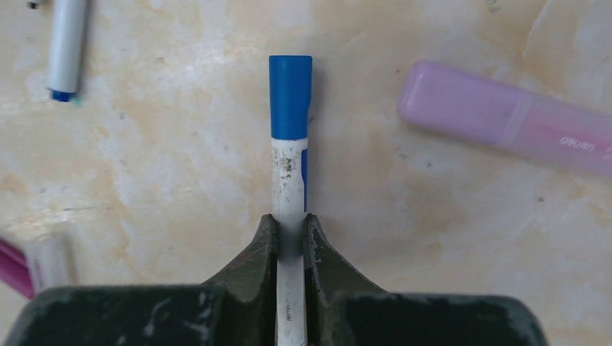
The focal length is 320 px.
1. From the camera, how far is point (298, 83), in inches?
4.6 in.
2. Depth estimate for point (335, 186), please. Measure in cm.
15.0 cm.
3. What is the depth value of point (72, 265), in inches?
6.7 in.
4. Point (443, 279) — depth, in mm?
162 mm.
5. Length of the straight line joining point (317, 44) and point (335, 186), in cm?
6.2 cm.
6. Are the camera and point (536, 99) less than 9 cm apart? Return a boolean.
False
